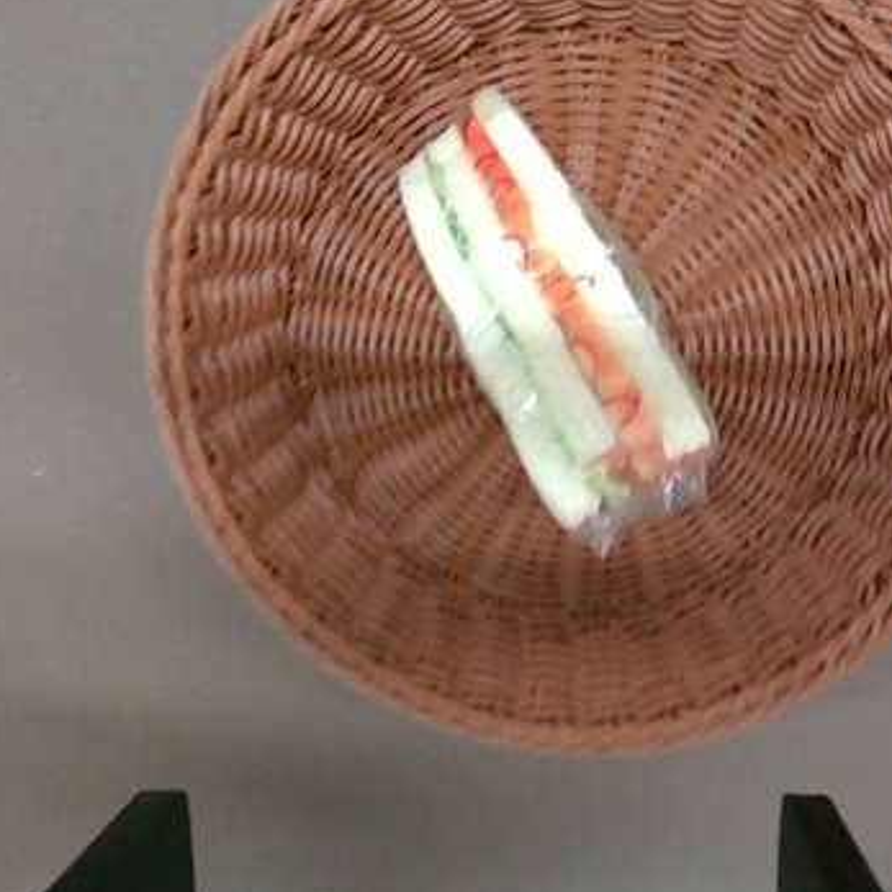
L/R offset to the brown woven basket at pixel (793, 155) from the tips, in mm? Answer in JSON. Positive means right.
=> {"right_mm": 91}
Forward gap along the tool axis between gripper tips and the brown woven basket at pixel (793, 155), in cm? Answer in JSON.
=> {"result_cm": 20.6}
